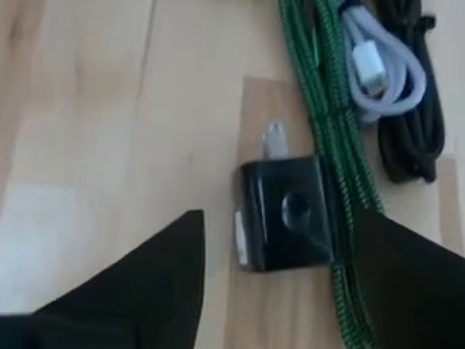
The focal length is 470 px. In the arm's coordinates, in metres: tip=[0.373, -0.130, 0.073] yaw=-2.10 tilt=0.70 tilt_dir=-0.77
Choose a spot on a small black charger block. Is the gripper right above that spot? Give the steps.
Small black charger block: pixel (285, 216)
Where the gripper would land: (238, 257)
Error right in the picture ≈ 0.014 m
Error up in the picture ≈ 0.013 m
Picture right, in the arm's axes = (cos(yaw), sin(yaw)) = (cos(-2.10), sin(-2.10)) = (-0.505, -0.863)
Picture up, in the arm's axes = (-sin(yaw), cos(yaw)) = (0.863, -0.505)
Move = error right * picture right + error up * picture up = 0.014 * (-0.505, -0.863) + 0.013 * (0.863, -0.505) = (0.004, -0.019) m
Goal = tip + move = (0.373, -0.130) + (0.004, -0.019) = (0.377, -0.149) m
Length of the move = sqrt(0.004^2 + (-0.019)^2) = 0.019 m
Lined up (within 0.02 m)? 0.019 < 0.02, so yes
